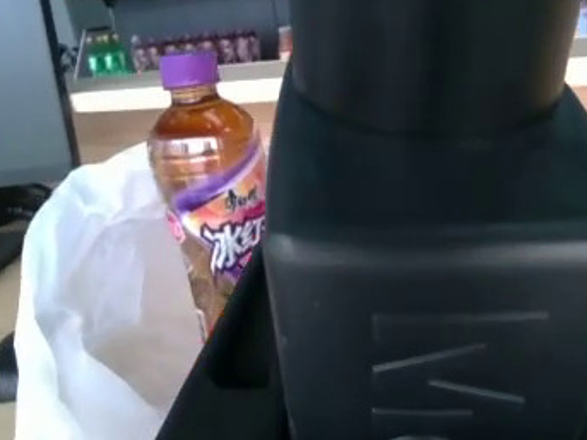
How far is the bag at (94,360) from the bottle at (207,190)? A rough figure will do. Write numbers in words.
one hundred twenty-seven millimetres
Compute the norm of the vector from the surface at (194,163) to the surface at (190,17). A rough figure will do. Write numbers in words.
one thousand eight hundred eighty-three millimetres
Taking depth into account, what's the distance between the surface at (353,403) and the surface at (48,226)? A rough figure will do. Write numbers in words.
three hundred seventeen millimetres
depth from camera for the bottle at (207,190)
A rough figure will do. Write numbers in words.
three hundred millimetres
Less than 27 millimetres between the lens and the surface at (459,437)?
no
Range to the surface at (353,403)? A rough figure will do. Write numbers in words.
sixty-two millimetres
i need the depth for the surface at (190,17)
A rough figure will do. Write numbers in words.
two thousand thirty-two millimetres
